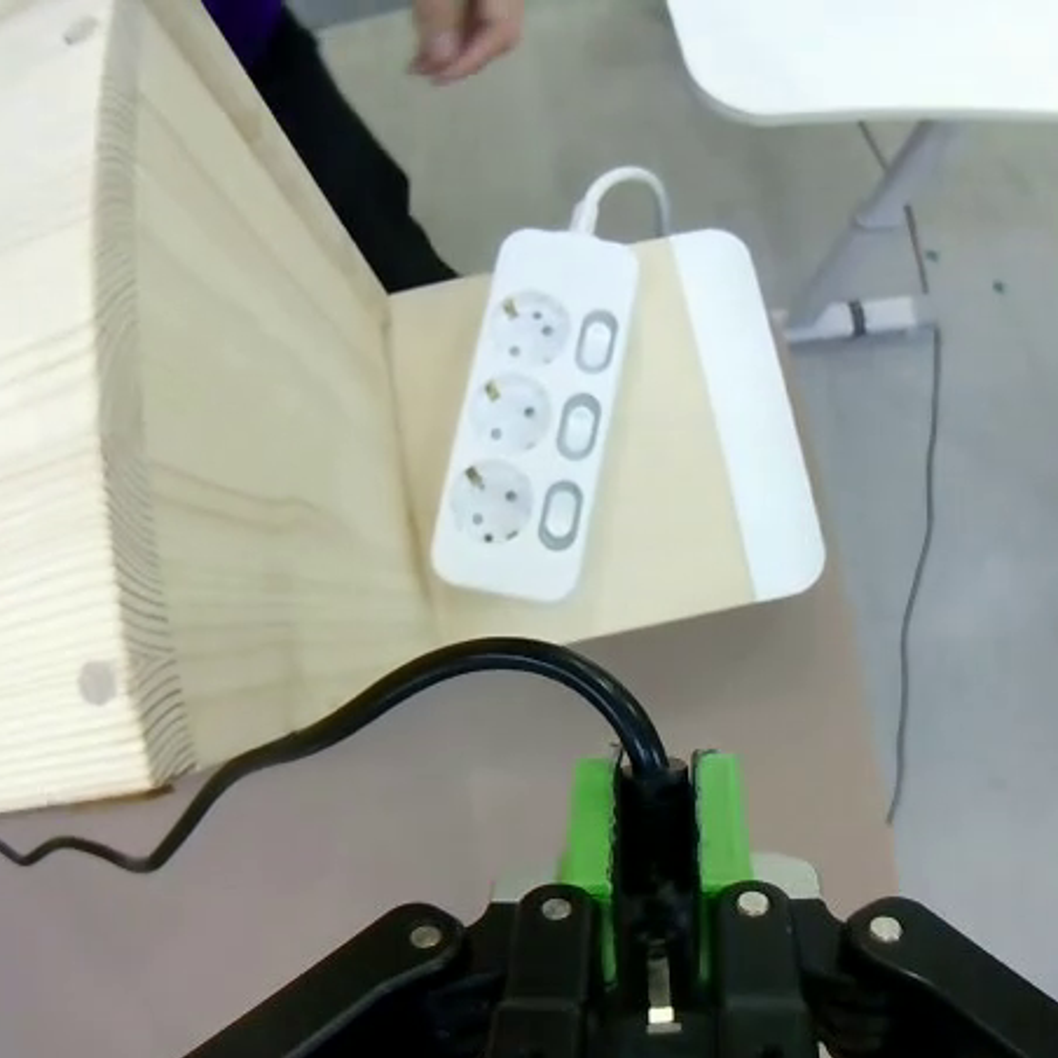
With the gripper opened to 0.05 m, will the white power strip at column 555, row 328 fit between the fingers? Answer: No.
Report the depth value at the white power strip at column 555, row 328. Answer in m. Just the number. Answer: 0.388
